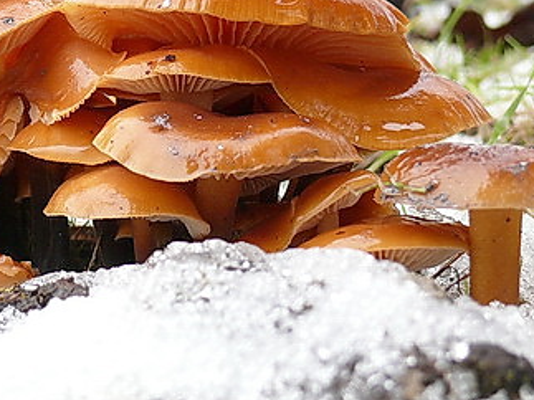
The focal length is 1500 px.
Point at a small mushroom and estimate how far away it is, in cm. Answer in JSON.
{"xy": [219, 151], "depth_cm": 25.5}
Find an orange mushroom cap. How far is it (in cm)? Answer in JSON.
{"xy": [238, 9], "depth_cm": 25.9}
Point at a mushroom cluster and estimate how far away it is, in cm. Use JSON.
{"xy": [156, 119], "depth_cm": 26.3}
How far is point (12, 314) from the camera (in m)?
0.262
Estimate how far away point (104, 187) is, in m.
0.266
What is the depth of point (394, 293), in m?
0.240
